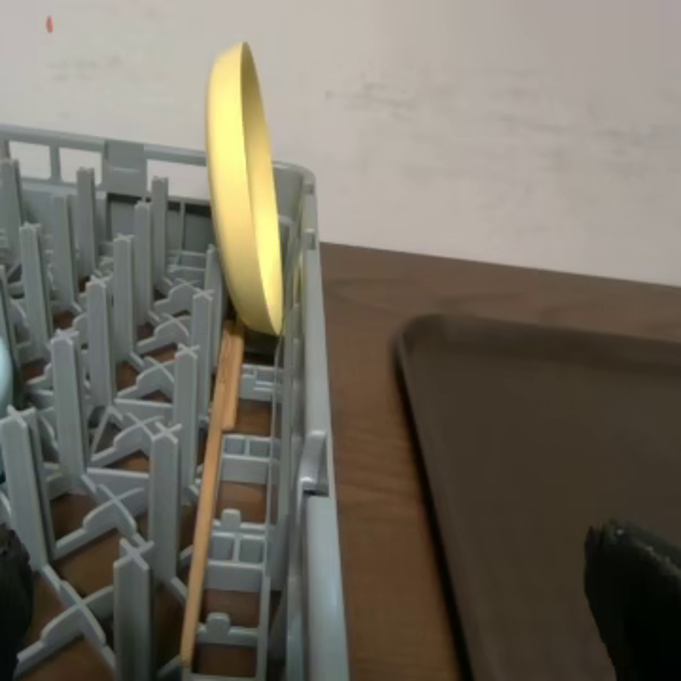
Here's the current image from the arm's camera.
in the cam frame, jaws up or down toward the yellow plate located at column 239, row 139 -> Up
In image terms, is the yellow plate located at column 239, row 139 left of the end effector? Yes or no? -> Yes
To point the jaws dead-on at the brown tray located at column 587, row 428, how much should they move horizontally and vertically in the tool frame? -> Right 19.4 centimetres, then down 16.2 centimetres
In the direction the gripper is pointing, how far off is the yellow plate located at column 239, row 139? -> About 25.8 centimetres
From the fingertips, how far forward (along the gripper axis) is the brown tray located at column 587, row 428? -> About 27.5 centimetres
